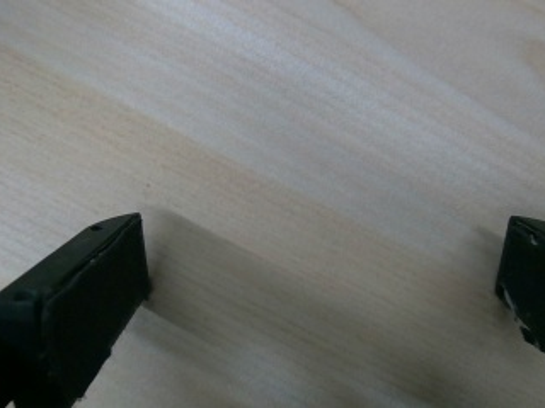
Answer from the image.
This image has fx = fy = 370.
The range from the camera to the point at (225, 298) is 99 mm.
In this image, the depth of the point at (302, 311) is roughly 97 mm.
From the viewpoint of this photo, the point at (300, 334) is 97 mm away.
